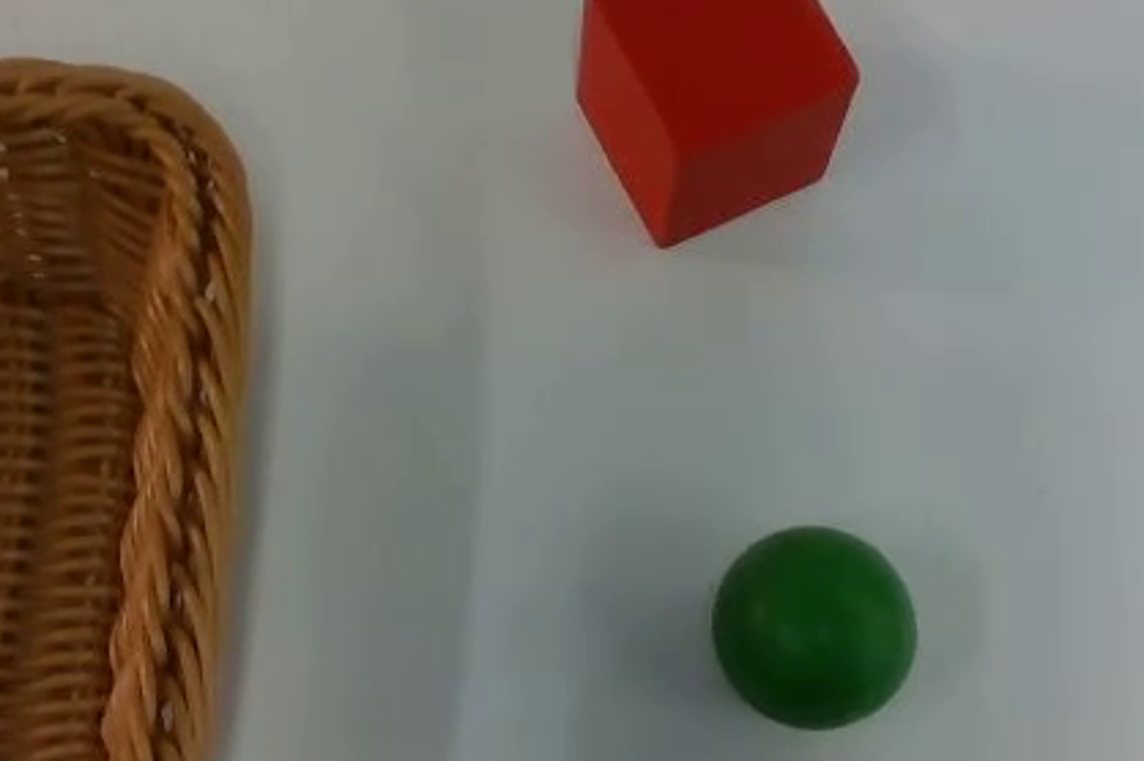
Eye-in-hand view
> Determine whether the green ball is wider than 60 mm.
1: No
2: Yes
1
